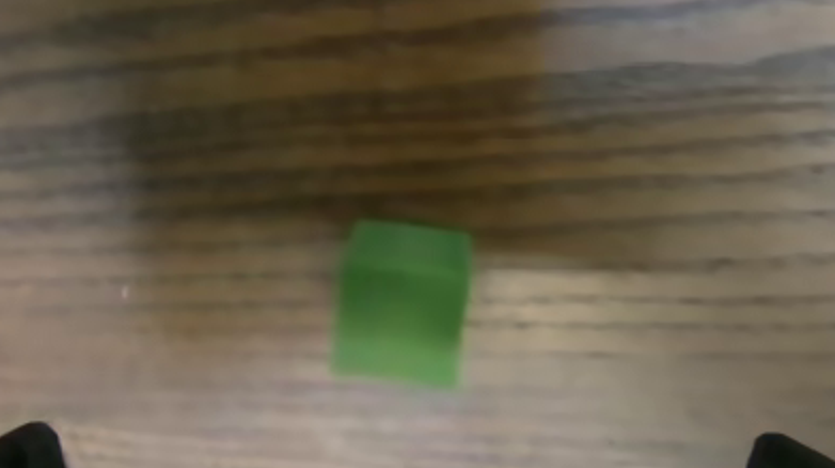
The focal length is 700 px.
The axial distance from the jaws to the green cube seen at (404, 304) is 4.5 centimeters.
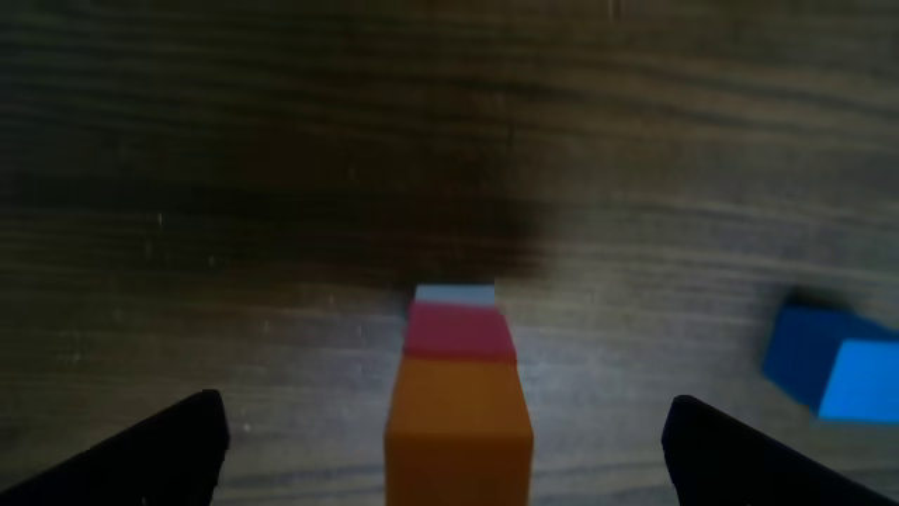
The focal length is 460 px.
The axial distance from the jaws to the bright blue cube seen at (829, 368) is 4.1 centimeters.
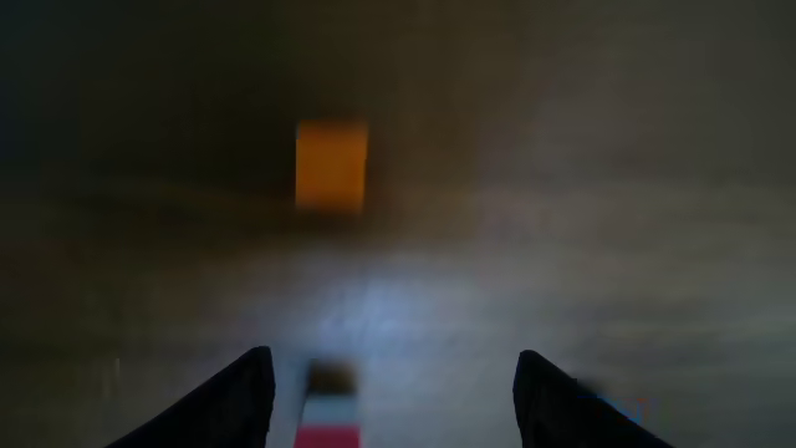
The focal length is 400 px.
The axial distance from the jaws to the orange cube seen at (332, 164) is 7.5 centimeters.
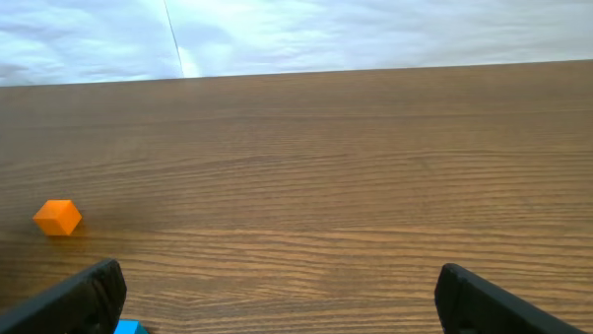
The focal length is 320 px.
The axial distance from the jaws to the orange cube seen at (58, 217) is 18.8 centimeters.
